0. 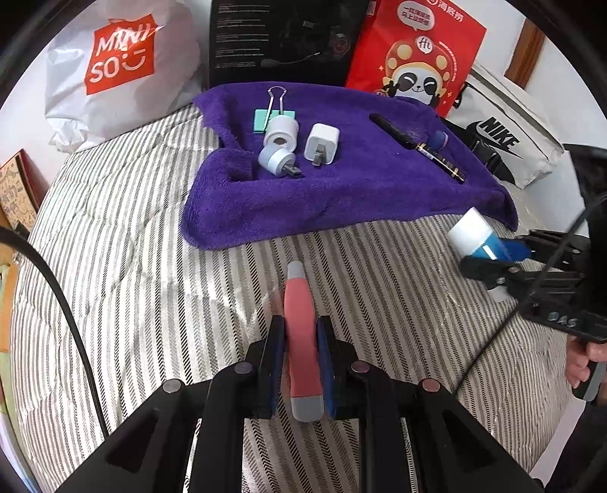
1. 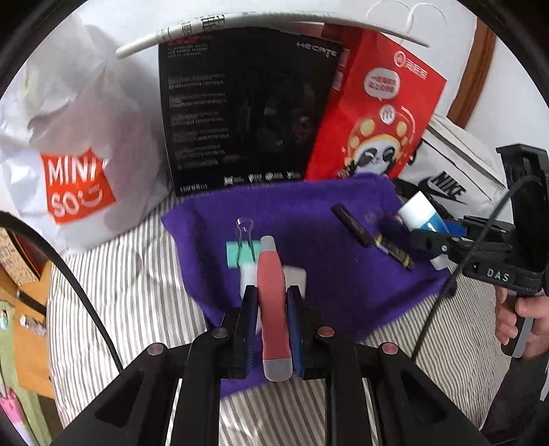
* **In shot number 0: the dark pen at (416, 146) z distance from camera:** 25 cm
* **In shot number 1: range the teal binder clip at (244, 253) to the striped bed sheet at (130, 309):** 15 cm
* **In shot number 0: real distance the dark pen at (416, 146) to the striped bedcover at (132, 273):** 34 cm
